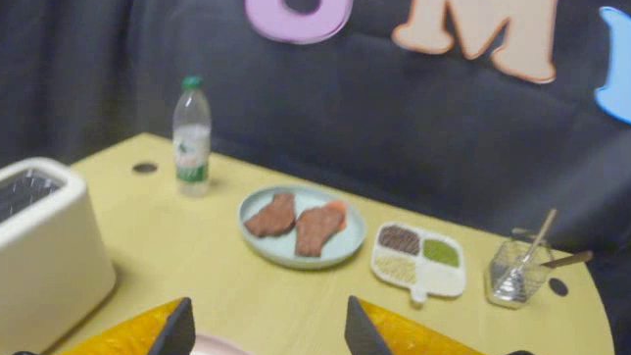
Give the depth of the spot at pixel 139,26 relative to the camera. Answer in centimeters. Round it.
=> 73 cm from the camera.
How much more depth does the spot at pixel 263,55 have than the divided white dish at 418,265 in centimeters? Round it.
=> The gap is 22 cm.
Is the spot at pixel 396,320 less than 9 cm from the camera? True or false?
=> False
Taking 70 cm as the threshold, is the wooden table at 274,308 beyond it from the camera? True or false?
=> False
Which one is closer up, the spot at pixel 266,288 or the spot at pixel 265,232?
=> The spot at pixel 266,288 is closest.
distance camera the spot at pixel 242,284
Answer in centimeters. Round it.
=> 39 cm from the camera.
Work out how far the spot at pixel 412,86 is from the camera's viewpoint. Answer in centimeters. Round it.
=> 62 cm, roughly.
